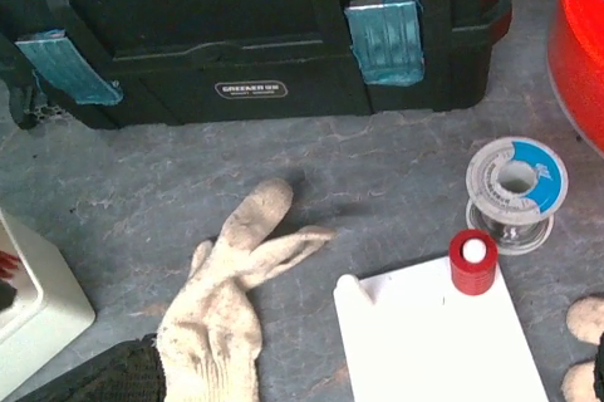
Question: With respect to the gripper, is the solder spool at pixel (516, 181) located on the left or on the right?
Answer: Right.

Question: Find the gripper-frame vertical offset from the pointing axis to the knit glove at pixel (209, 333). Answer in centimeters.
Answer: Down: 17.4 cm.

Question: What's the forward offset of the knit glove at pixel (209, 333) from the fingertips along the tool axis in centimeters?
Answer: About 19.2 cm.

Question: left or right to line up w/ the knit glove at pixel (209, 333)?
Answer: Left.

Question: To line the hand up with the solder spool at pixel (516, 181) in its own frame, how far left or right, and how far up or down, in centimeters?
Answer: Right: 9.8 cm, then down: 6.6 cm.

